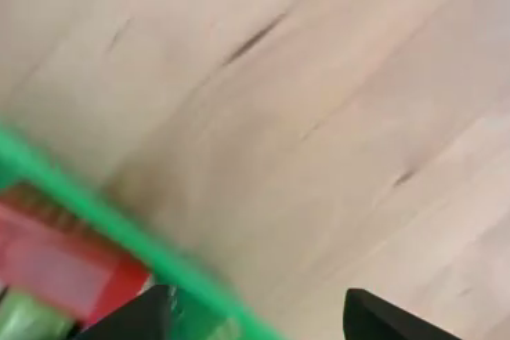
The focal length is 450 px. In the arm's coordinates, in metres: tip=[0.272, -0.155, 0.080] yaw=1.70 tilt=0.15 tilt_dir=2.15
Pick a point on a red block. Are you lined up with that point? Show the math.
Red block: pixel (36, 246)
Where the gripper would land: (210, 216)
Error right in the picture ≈ -0.061 m
Error up in the picture ≈ 0.004 m
Picture right, in the arm's axes = (cos(yaw), sin(yaw)) = (cos(1.70), sin(1.70)) = (-0.129, 0.992)
Picture up, in the arm's axes = (-sin(yaw), cos(yaw)) = (-0.992, -0.129)
Move = error right * picture right + error up * picture up = -0.061 * (-0.129, 0.992) + 0.004 * (-0.992, -0.129) = (0.004, -0.061) m
Goal = tip + move = (0.272, -0.155) + (0.004, -0.061) = (0.276, -0.216) m
Length of the move = sqrt(0.004^2 + (-0.061)^2) = 0.061 m
Lined up (within 0.02 m)? 0.061 >= 0.02, so no
